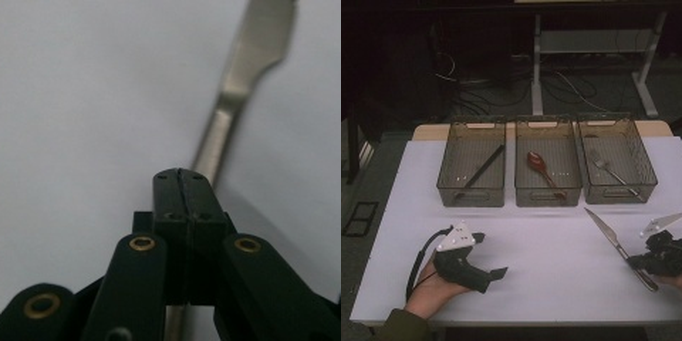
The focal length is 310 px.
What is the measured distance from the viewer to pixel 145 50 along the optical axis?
0.135 meters

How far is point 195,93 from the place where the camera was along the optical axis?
0.130 metres

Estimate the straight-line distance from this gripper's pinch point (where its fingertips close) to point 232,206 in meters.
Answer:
0.025

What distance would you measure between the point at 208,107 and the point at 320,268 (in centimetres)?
7.3

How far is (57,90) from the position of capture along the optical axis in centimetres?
13.3

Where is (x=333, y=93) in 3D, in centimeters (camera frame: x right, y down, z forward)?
(6.3, -3.0, 12.6)

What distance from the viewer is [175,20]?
13.8 centimetres

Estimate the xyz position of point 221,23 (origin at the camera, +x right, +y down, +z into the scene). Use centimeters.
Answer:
(2.2, -6.4, 13.6)

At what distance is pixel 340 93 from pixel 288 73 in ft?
0.068

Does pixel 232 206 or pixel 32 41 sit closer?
pixel 232 206

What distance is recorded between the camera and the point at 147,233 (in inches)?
2.83

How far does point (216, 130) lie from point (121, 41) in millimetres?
59

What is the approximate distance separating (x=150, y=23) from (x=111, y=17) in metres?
0.018

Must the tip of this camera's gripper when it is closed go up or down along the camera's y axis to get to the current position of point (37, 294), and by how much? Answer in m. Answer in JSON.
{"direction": "down", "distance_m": 0.016}

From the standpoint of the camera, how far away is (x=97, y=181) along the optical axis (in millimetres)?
124

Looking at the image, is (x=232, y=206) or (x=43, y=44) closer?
(x=232, y=206)

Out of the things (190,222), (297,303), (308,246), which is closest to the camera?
(297,303)

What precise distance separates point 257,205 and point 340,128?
0.043 meters

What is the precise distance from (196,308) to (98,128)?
7.9cm

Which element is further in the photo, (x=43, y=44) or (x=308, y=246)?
(x=43, y=44)

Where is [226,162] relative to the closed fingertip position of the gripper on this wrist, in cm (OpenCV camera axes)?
(2.2, -1.0, 0.9)

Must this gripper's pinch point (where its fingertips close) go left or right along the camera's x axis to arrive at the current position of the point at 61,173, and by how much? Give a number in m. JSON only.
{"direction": "left", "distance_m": 0.045}

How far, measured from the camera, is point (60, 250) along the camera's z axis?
11.8 centimetres

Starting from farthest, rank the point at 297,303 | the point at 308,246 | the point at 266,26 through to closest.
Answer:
1. the point at 266,26
2. the point at 308,246
3. the point at 297,303

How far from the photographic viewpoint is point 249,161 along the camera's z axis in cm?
12.1

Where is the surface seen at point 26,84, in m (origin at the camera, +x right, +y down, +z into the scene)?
(-0.065, -0.039, 0.135)

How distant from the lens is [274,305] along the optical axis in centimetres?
5.4
